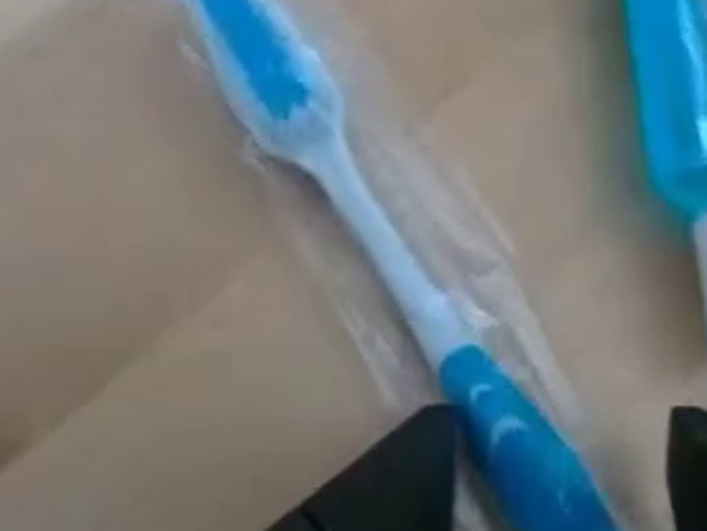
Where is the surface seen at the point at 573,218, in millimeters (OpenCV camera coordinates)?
(31, -7, 114)

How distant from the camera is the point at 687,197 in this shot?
104mm

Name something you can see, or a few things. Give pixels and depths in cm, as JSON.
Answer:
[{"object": "wrapped toothbrush", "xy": [427, 320], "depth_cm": 10.3}]

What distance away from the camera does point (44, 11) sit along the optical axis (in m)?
0.113

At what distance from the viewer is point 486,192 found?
113mm

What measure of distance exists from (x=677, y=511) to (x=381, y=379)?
0.130 ft

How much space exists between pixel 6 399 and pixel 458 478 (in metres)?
0.053

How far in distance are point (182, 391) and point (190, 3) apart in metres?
0.050

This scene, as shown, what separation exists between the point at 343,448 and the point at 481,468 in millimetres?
17

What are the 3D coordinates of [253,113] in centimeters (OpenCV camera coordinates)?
(-1.2, -1.9, 10.8)

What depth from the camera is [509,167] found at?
0.376 ft

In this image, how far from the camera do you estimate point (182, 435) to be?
10.0cm

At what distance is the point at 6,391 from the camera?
9.9 cm

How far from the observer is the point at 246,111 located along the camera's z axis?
0.108 m

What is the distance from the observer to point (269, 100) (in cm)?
10.7
